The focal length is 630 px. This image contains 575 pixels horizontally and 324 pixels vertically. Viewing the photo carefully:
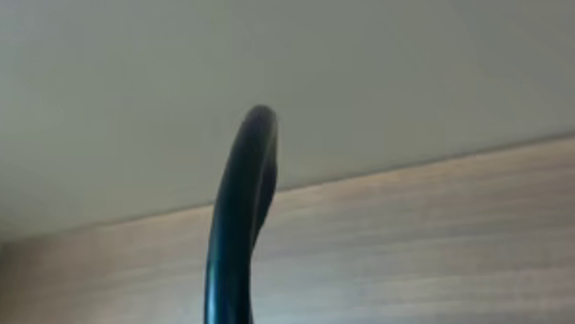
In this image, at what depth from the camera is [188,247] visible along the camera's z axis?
2.686 ft

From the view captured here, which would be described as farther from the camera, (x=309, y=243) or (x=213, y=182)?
(x=213, y=182)

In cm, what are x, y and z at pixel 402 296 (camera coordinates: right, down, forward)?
(11.1, 13.2, 61.6)

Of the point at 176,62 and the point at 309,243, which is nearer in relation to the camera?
the point at 176,62

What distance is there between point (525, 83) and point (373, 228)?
20.7 cm

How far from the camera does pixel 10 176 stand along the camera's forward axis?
88.2 centimetres

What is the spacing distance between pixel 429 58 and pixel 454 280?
20.6cm

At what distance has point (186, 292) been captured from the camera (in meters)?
0.77

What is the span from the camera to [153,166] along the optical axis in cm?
80.0

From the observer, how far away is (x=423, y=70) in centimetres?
59.3

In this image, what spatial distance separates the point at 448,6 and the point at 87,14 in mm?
326

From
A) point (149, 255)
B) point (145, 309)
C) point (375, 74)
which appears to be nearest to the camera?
point (375, 74)

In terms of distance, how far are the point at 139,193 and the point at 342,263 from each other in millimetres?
332

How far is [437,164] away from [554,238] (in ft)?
0.50

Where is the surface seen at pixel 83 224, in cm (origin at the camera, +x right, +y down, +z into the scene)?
(-32.5, 10.0, 96.8)

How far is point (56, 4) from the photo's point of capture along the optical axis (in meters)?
0.59

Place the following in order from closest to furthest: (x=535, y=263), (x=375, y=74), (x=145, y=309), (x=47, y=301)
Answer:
1. (x=535, y=263)
2. (x=375, y=74)
3. (x=145, y=309)
4. (x=47, y=301)

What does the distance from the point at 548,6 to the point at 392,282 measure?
0.926 feet

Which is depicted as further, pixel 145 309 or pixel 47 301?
pixel 47 301

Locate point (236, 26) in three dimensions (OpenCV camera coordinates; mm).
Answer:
(-48, -123, 584)

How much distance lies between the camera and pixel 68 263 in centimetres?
94.2

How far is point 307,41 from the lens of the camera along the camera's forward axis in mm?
585

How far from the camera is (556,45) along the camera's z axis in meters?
0.55
